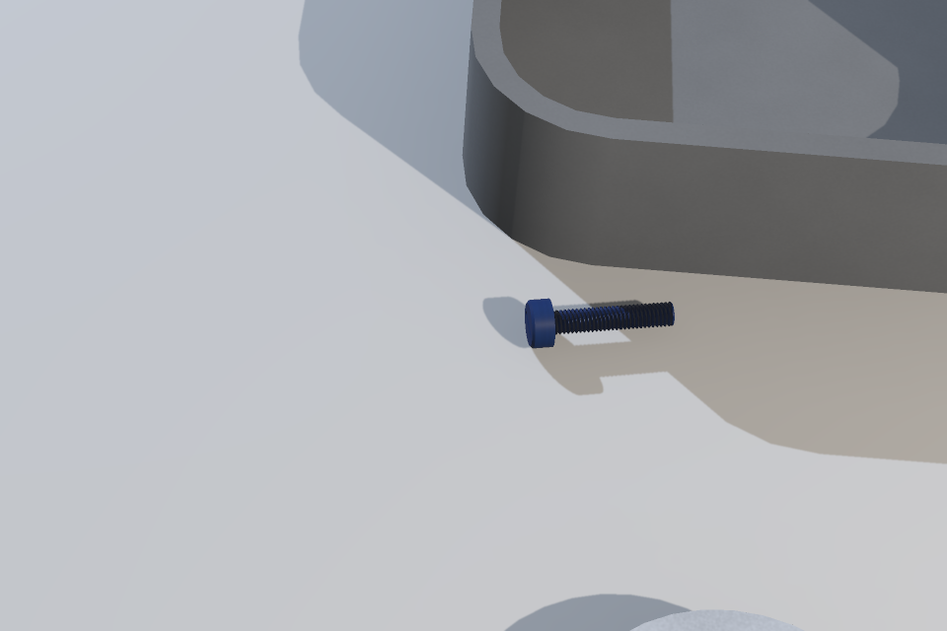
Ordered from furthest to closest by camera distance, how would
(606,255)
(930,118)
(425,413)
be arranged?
(930,118)
(606,255)
(425,413)

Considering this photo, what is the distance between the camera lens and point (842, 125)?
453mm

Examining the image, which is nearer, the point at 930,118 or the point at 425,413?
the point at 425,413

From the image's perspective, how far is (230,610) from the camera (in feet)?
1.170

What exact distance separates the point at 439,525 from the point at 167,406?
68 mm

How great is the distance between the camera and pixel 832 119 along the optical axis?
454mm

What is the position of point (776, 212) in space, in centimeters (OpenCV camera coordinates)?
(7.1, -2.4, 40.3)

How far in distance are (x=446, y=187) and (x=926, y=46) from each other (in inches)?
5.64

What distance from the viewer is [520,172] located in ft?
1.334

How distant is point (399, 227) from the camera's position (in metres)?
0.426

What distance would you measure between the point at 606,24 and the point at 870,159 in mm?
110

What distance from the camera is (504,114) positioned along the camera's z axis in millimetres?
399

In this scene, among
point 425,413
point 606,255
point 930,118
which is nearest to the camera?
point 425,413

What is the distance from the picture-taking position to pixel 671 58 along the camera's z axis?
1.527 ft

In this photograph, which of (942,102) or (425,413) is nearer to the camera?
(425,413)

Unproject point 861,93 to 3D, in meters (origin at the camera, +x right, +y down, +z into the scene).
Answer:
(0.104, -0.059, 0.461)

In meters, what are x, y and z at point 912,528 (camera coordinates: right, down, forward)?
(0.096, 0.047, 0.378)

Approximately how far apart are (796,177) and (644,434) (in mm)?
68

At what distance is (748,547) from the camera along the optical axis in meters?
0.373

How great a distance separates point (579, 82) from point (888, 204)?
97 mm

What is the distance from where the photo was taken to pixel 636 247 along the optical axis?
415mm

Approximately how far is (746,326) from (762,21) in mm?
108

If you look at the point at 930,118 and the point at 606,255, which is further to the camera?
the point at 930,118
